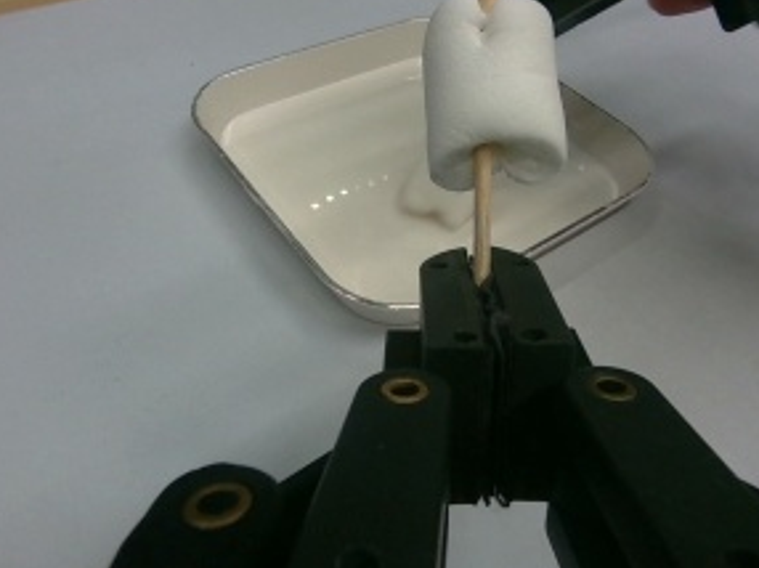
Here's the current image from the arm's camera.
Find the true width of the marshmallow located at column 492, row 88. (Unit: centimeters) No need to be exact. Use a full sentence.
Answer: From the image, the width of the marshmallow located at column 492, row 88 is estimated at 3 cm.
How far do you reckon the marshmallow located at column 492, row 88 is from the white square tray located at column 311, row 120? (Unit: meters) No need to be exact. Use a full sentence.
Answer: The estimated distance from the white square tray located at column 311, row 120 to the marshmallow located at column 492, row 88 is 0.16 m.
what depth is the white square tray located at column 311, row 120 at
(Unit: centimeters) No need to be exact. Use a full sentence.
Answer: The white square tray located at column 311, row 120 appears at a camera distance of 26 cm.
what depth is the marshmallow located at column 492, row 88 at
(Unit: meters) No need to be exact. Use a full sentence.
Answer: The z-distance from the camera to the marshmallow located at column 492, row 88 is 0.11 m.
